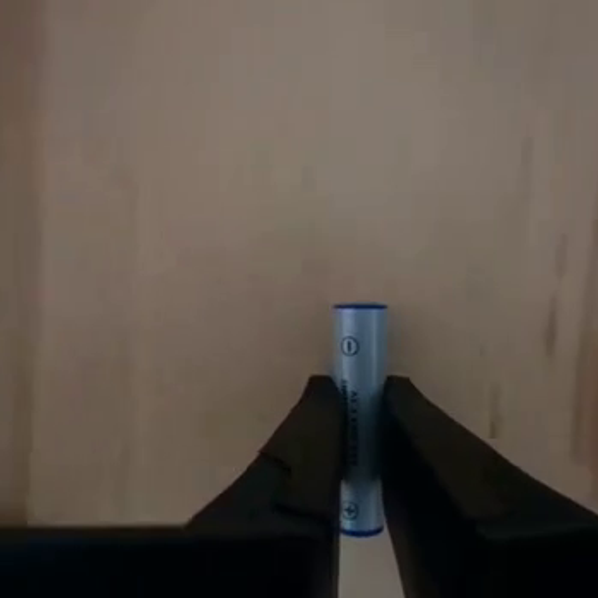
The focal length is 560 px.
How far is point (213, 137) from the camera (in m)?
0.084
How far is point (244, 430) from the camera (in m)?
0.087
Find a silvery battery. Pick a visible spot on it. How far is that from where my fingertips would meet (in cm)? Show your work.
Where the fingertips would meet: pixel (356, 410), depth ≈ 11.0 cm
Silvery battery: pixel (357, 370), depth ≈ 8.7 cm
Forward = object depth − fingertip depth = 8.7 − 11.0 = -2.3 cm
Right of the fingertips ≈ -0.2 cm
Down from the fingertips ≈ -1.0 cm
Straight-line distance = √(forward² + right² + down²) = √((-2.3)² + (-0.2)² + (-1.0)²) = 2.5 cm
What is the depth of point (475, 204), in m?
0.086
